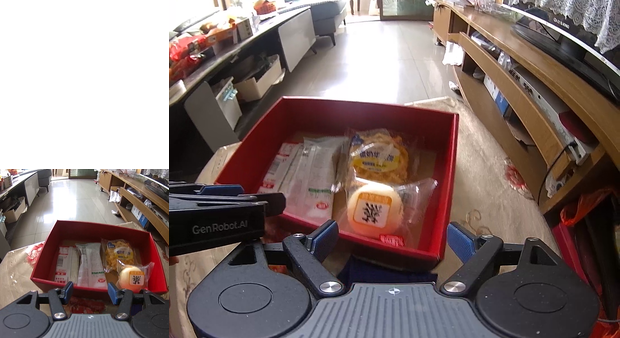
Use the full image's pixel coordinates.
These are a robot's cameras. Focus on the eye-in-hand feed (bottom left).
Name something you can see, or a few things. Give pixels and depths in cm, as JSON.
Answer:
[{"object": "box", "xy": [159, 269], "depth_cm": 20.4}]

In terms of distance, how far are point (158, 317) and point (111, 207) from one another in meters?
1.187

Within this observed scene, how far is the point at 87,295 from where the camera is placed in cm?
19.4

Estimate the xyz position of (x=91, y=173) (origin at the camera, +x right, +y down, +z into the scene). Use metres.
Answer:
(0.139, -1.972, 2.049)

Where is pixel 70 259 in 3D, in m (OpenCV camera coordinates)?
(-0.035, 0.015, 0.269)

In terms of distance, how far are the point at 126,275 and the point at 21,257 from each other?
0.945 feet

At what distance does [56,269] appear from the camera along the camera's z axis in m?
0.249

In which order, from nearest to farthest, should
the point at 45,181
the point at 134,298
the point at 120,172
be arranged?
the point at 134,298 < the point at 120,172 < the point at 45,181

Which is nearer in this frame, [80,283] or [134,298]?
[134,298]

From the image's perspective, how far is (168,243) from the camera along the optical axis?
37.4 centimetres

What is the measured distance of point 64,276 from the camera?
23.8 cm

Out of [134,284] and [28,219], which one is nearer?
[134,284]

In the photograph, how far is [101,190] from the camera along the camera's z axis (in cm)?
142.4

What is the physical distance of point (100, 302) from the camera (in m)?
0.205

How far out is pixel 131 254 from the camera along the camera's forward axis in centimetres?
25.5

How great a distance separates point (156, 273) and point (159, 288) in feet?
0.139

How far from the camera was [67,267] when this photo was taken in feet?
0.830

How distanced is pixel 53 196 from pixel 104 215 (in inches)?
30.59
